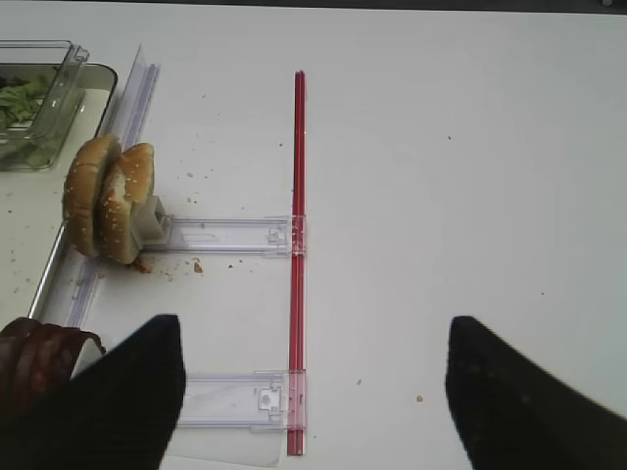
| the meat patties located at (34,357) distance (gripper tips) | 22.4 centimeters |
